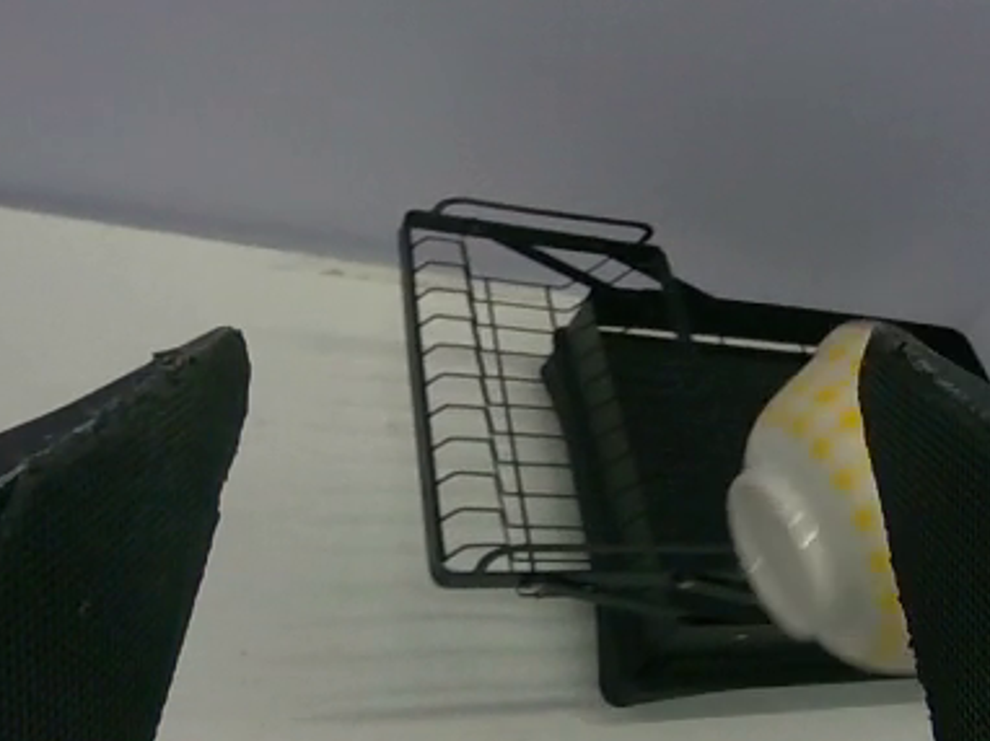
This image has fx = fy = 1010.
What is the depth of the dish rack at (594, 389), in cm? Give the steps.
Actual size ≈ 33.2 cm
Opposite edges: (626, 221), (633, 700)
Size in pixels = √((633 - 626)² + (700 - 221)²) = 479 px
Depth = focal length · actual size / size in pixels = 1010 · 33.2 / 479 = 70.0 cm
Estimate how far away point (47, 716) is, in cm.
10.0
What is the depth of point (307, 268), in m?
0.831
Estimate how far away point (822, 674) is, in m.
0.732
